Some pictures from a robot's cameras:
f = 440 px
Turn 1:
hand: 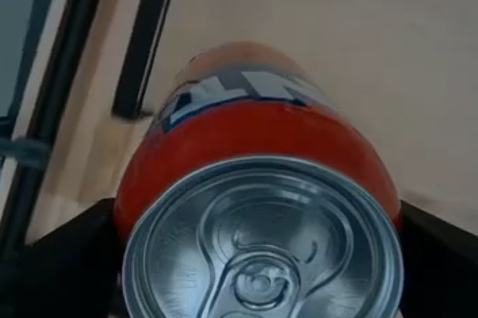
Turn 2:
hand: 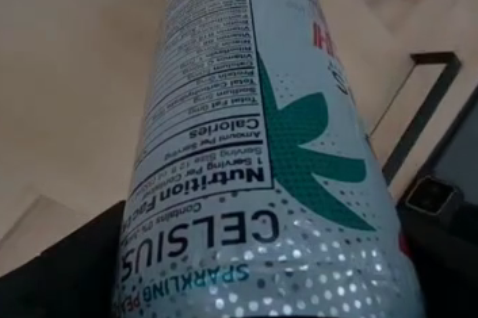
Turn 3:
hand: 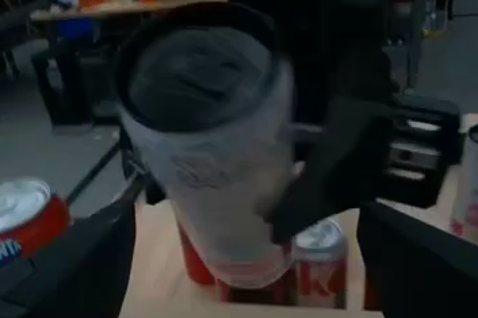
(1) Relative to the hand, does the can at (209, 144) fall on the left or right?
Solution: left
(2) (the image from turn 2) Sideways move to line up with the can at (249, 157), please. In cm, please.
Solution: 0.3 centimeters left
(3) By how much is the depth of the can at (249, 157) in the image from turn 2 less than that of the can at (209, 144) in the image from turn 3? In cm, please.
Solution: 8.0 centimeters
